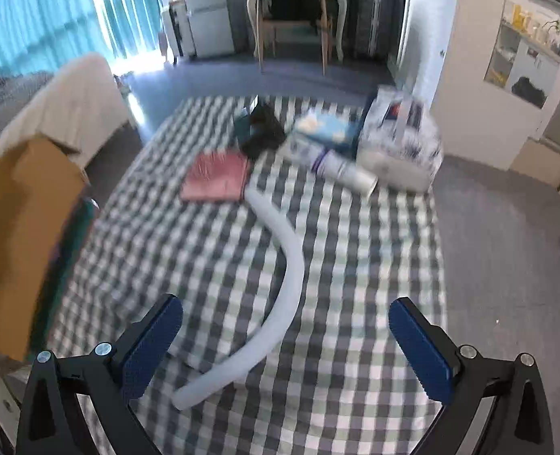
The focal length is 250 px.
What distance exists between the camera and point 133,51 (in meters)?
2.205

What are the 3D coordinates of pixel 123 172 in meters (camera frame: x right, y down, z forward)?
(-0.825, -0.286, 1.104)

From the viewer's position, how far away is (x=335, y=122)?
274 mm

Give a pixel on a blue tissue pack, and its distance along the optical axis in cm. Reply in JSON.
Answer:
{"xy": [327, 127], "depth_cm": 26.9}

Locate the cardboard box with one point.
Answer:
(16, 236)

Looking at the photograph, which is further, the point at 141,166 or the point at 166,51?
the point at 166,51

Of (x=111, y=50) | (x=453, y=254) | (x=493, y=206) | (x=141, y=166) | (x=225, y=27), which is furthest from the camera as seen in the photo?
(x=111, y=50)

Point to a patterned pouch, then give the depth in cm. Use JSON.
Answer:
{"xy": [400, 143], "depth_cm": 19.7}

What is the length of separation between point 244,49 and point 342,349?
2535mm

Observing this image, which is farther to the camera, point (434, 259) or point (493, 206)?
point (493, 206)

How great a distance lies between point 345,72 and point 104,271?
6.116 feet

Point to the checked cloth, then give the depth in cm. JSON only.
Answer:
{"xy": [367, 357], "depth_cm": 15.3}

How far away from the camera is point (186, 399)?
5.58 inches

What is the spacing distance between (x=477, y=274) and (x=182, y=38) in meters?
2.771

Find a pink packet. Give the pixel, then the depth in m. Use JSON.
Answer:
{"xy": [216, 178], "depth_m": 0.254}

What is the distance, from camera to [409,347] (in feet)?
0.260

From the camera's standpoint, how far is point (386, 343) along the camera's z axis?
156 millimetres

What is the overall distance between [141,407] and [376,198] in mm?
284

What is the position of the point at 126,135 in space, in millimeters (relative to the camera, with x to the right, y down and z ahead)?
(-994, -584, 1303)

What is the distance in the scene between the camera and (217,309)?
18.2cm

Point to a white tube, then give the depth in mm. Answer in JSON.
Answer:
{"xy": [343, 169], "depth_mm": 234}

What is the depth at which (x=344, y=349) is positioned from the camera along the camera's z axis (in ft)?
0.519

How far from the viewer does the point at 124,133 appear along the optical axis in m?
1.324
